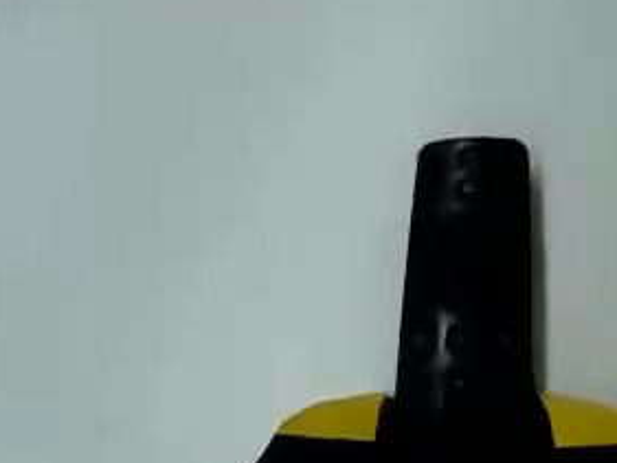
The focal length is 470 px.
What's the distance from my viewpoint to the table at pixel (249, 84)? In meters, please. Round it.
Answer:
0.21 meters.
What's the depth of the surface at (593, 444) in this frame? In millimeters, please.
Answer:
76 millimeters.
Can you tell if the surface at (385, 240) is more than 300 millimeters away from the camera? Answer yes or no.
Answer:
No.
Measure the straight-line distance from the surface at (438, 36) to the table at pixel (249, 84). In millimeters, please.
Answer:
89 millimeters.
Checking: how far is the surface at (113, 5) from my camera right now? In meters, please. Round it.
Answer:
0.30 meters.
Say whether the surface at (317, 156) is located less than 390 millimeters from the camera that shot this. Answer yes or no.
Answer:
Yes.
